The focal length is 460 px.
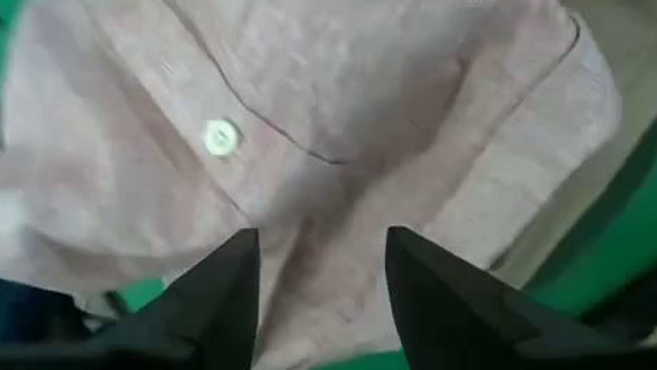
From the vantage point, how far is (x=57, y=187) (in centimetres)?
17.0

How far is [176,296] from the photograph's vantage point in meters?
0.068

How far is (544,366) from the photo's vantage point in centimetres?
5.8

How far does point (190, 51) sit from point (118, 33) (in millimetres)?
40

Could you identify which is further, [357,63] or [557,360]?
[357,63]

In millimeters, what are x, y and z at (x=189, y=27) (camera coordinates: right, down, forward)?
(-55, -62, 173)

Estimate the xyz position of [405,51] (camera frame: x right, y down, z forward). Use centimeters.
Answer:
(2.4, -4.2, 14.5)

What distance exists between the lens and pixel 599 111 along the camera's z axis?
0.599 ft

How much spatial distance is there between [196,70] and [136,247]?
0.073m

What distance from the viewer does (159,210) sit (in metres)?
0.176

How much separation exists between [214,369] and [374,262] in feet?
0.485

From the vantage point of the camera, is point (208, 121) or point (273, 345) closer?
point (208, 121)

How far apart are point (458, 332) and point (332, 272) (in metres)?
0.135

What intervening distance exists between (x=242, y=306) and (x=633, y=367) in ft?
0.176

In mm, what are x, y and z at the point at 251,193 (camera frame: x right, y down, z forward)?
(-29, 3, 168)

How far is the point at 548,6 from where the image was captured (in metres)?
0.183

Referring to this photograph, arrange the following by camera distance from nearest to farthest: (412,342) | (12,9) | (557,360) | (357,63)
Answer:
(557,360) < (412,342) < (357,63) < (12,9)

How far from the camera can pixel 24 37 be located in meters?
0.204

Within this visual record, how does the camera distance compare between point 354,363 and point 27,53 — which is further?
point 354,363

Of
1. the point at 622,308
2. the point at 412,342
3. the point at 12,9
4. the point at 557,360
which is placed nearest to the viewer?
the point at 557,360

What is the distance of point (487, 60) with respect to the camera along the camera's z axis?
0.623ft

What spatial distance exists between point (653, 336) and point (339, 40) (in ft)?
0.854

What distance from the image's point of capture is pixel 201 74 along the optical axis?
170 millimetres
